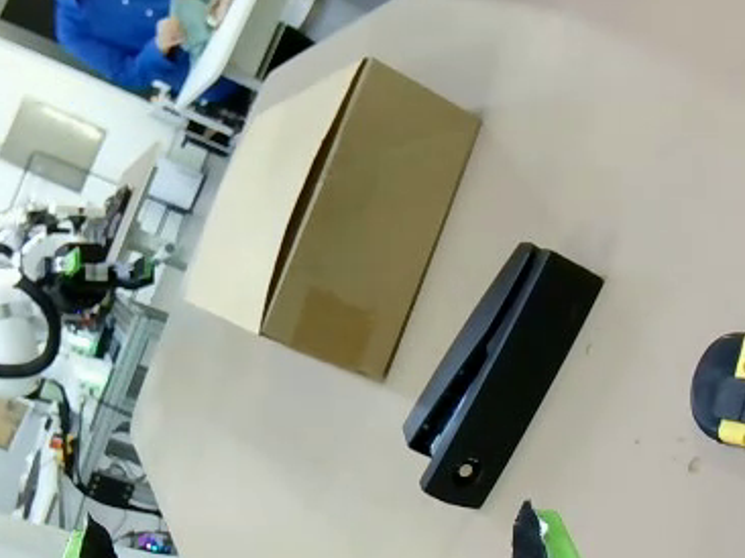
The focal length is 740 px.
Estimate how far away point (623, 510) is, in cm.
25.5
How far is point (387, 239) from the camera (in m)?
0.458
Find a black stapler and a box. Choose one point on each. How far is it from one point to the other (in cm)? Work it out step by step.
Black stapler: pixel (485, 394), depth ≈ 31.9 cm
Box: pixel (334, 196), depth ≈ 44.3 cm
Difference in the image plane ≈ 12.2 cm
Depth difference = 44.3 − 31.9 = 12.4 cm
Straight-line distance = √(difference in the image plane² + depth difference²) = √(12.2² + 12.4²) = 17.4 cm
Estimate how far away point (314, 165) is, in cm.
44.7
